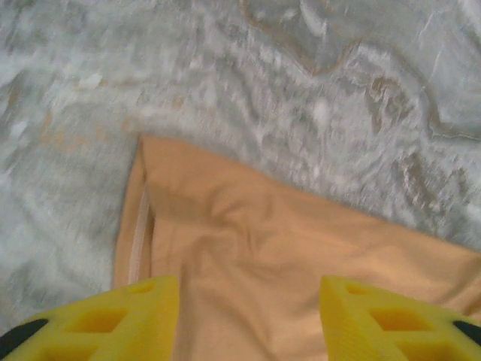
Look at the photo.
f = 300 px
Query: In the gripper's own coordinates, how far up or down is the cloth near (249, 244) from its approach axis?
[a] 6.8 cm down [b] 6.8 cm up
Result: [a] 6.8 cm down
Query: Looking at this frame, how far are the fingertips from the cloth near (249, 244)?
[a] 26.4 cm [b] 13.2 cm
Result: [b] 13.2 cm
